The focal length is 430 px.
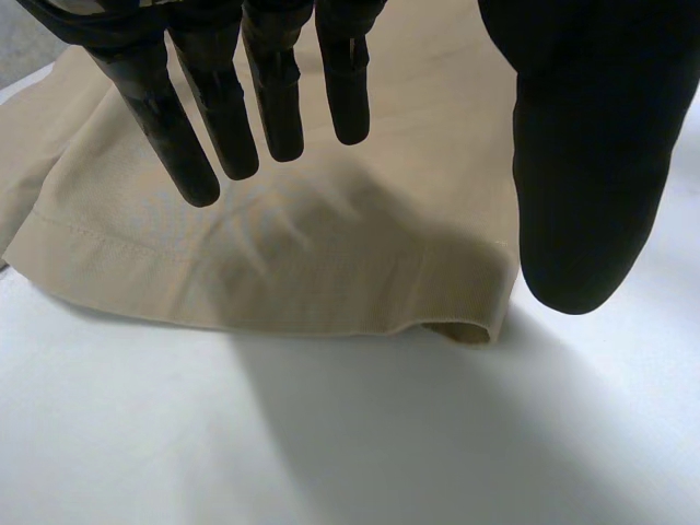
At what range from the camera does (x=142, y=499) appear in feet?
0.468

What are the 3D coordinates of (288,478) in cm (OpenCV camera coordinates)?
(-2.0, 6.9, 13.8)

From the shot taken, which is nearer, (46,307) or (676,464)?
(676,464)

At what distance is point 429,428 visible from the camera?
13.7 cm

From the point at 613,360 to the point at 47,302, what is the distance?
0.233 meters

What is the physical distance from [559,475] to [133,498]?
0.136 meters

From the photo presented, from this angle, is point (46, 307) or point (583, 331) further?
point (46, 307)

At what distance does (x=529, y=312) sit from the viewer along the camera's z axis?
14.9 centimetres

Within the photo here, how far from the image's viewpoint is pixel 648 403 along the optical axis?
12.9cm

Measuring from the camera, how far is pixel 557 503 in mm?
119

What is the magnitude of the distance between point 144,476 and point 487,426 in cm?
11.6

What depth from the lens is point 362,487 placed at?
13.2 cm

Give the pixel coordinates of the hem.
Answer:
[275, 305]

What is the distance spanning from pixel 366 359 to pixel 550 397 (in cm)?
6.1

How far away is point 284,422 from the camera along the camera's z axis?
0.482ft

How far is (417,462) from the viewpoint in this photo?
0.436ft

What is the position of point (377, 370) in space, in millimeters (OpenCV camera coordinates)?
(9, 36, 150)
